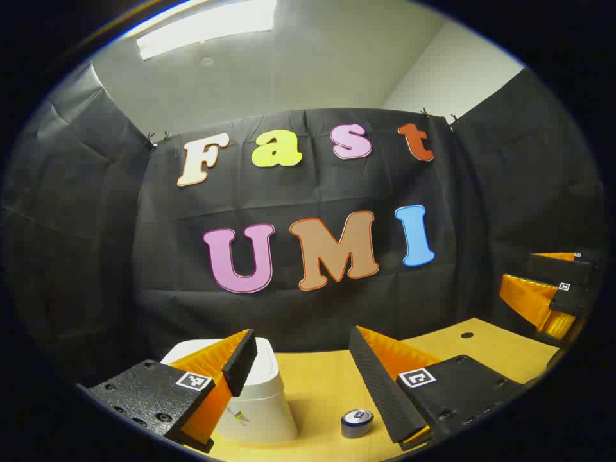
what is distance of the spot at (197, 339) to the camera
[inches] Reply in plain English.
The spot at (197, 339) lies at roughly 26.9 in from the camera.
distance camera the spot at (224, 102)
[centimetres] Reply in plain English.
Along the camera's viewing axis, the spot at (224, 102) is 178.5 cm out.
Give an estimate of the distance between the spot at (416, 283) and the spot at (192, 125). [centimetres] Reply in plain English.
The segment joining the spot at (416, 283) and the spot at (192, 125) has a length of 295.2 cm.
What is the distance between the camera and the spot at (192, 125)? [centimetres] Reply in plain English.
The spot at (192, 125) appears at a camera distance of 199.9 cm.
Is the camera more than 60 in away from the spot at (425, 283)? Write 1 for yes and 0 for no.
0
